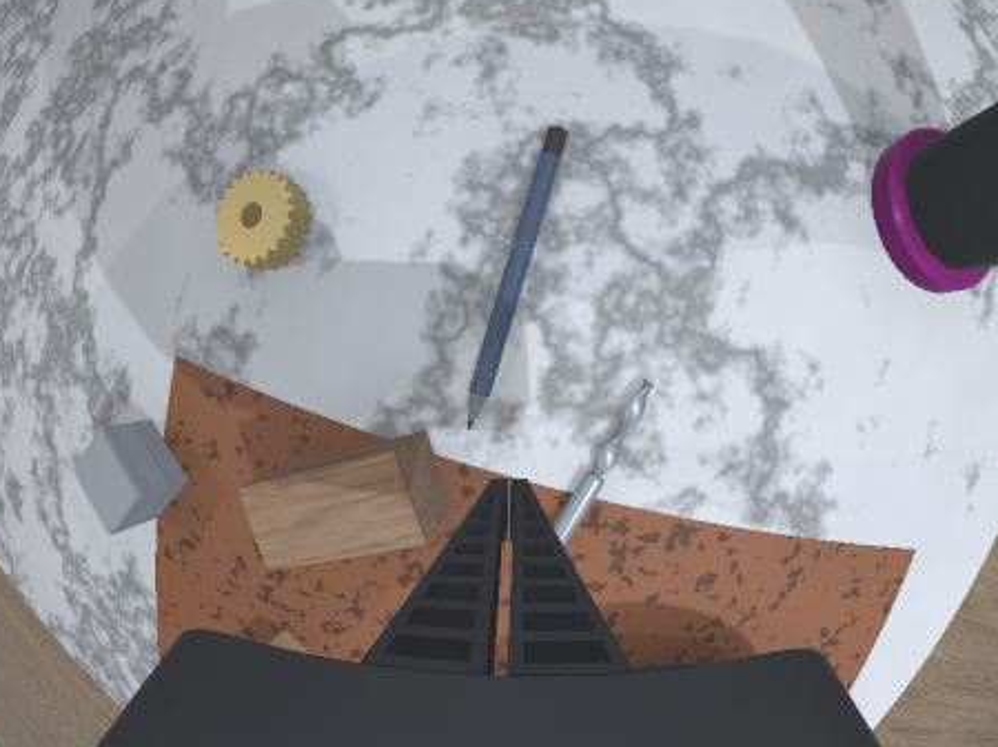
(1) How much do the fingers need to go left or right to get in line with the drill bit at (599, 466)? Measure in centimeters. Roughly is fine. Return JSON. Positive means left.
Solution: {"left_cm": -4}
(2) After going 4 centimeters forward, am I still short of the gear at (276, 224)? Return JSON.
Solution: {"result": true}
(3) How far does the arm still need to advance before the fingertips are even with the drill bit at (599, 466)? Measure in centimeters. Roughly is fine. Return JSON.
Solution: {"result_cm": 5}
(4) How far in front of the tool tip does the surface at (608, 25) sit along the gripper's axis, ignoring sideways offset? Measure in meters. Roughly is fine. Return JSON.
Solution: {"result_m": 0.11}
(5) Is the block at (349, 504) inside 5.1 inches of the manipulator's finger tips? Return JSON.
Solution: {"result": true}
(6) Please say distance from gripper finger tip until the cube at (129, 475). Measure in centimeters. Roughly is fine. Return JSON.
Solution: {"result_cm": 20}
